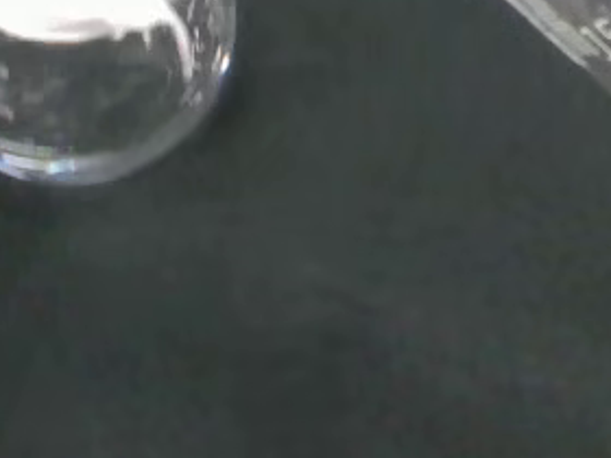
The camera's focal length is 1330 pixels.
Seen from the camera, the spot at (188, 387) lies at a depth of 24.6 cm.
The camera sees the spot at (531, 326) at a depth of 24.8 cm.
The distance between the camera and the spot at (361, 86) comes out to 26.2 cm.
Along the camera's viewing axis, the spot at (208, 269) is 25.2 cm out.
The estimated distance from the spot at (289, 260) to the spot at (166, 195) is 2.7 cm.
